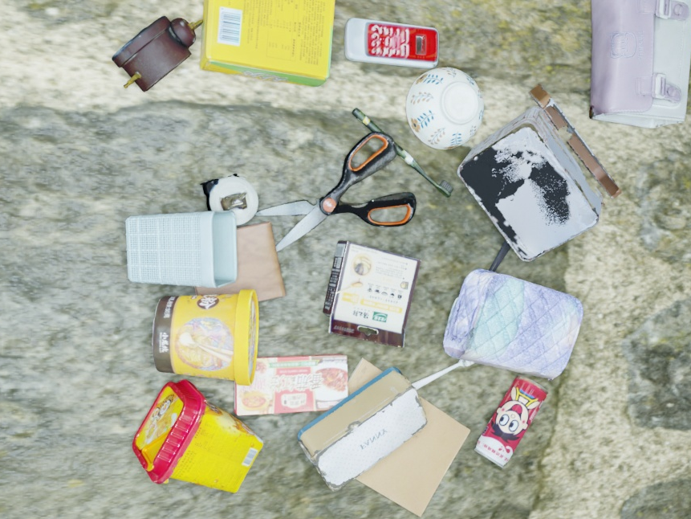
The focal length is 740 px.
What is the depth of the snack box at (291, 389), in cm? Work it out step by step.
Endpoints: (234, 387), (348, 382)
True size ≈ 15.3 cm
Apparent size = √((348 - 234)² + (387 - 382)²) = 114 px
Distance from the camera = focal length · true size / apparent size = 740 · 15.3 / 114 = 99.3 cm
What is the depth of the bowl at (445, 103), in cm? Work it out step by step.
Endpoints: (444, 67), (444, 149)
True size ≈ 11.5 cm
Apparent size = 149 - 67 = 82 px
Distance from the camera = focal length · true size / apparent size = 740 · 11.5 / 82 = 103.8 cm
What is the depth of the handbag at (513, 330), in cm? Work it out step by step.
Endpoints: (451, 307), (576, 341)
True size ≈ 18.8 cm
Apparent size = √((576 - 451)² + (341 - 307)²) = 130 px
Distance from the camera = focal length · true size / apparent size = 740 · 18.8 / 130 = 107.0 cm
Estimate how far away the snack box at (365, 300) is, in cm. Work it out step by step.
Endpoints: (380, 250), (361, 339)
True size ≈ 12.5 cm
Apparent size = √((380 - 361)² + (339 - 250)²) = 91 px
Distance from the camera = focal length · true size / apparent size = 740 · 12.5 / 91 = 101.6 cm
